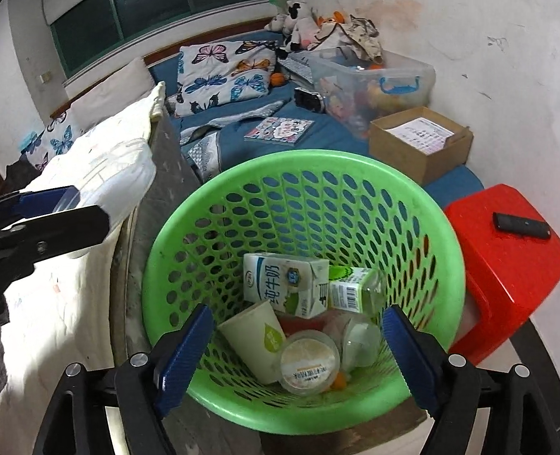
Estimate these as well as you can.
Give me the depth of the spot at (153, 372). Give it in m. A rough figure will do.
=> roughly 0.07m
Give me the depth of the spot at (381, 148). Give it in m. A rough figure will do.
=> roughly 0.64m
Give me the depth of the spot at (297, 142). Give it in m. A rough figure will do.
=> roughly 0.80m
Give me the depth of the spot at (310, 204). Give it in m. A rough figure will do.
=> roughly 0.31m
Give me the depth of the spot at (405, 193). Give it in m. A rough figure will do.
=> roughly 0.22m
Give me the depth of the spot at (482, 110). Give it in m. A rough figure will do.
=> roughly 0.49m
